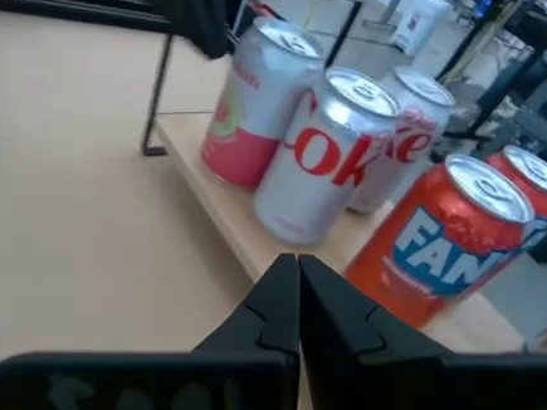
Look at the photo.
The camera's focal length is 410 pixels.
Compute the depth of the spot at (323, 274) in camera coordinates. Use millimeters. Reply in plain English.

The spot at (323, 274) sits about 91 mm away.

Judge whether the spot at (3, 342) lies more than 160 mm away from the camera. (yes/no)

yes

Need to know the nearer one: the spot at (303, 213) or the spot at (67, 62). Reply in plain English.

The spot at (303, 213), I think.

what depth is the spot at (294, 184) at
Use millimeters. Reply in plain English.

The depth is 281 mm.

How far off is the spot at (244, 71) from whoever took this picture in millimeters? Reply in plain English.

The spot at (244, 71) sits about 288 mm away.

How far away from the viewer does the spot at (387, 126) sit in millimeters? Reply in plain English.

Looks like 254 mm.

